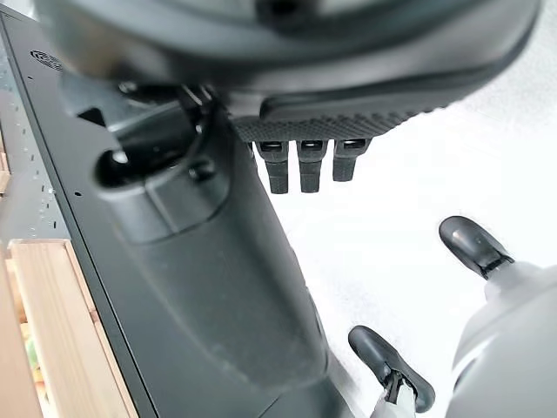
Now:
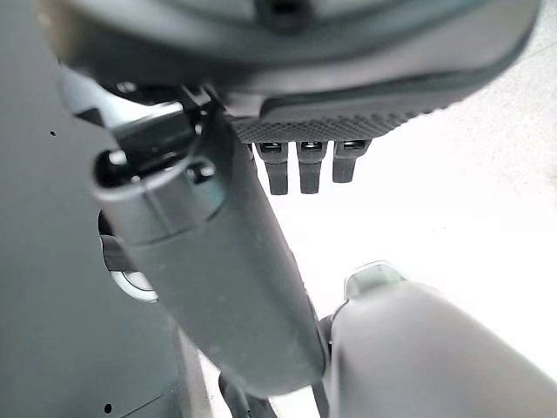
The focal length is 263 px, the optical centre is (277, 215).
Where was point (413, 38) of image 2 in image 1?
on the gripper
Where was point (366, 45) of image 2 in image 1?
on the gripper
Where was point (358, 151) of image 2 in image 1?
on the gripper
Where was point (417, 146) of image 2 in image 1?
hidden
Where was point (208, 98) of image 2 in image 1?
on the gripper
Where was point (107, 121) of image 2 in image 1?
on the gripper
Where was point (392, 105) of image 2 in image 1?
on the gripper
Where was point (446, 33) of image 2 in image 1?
on the gripper
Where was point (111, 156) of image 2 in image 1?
on the gripper
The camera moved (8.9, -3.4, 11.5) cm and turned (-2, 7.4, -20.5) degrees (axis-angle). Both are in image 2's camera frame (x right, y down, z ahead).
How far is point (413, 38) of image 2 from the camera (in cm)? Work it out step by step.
Match in image 1: it moves with the camera, so can't triangulate
Depth by eye ≈ 4.9 cm
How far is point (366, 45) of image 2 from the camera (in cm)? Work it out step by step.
Match in image 1: it moves with the camera, so can't triangulate
Depth by eye ≈ 4.9 cm
